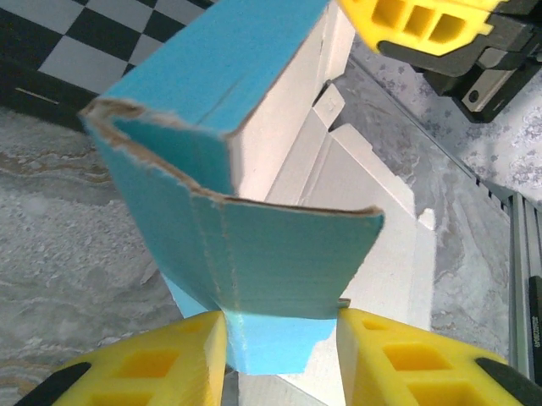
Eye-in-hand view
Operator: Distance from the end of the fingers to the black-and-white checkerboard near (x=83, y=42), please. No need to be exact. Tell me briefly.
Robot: roughly 23 cm
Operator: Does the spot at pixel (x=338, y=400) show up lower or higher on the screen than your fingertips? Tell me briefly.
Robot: In the picture, the spot at pixel (x=338, y=400) appears lower than the fingertips.
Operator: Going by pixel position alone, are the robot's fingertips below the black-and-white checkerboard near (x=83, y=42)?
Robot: yes
